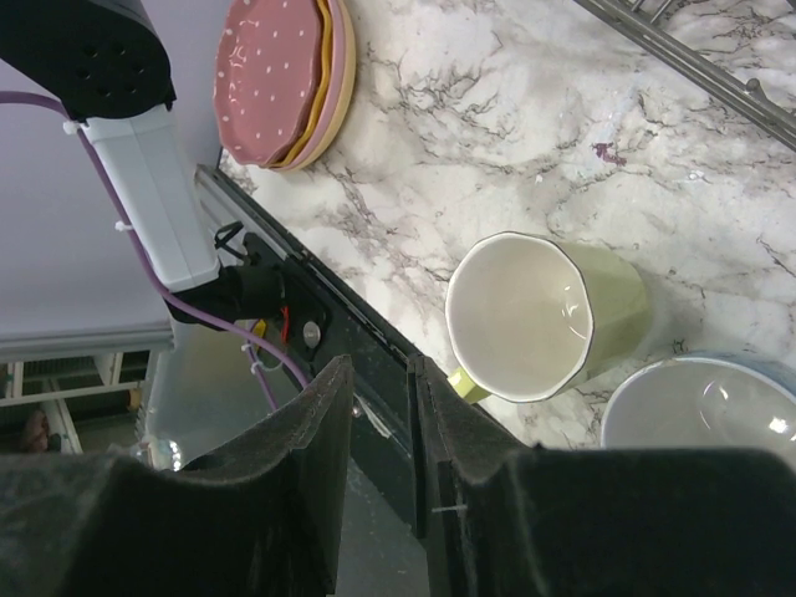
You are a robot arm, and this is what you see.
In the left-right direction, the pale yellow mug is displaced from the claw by 10.3 centimetres to the right.
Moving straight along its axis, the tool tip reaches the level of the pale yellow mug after 12.6 centimetres.
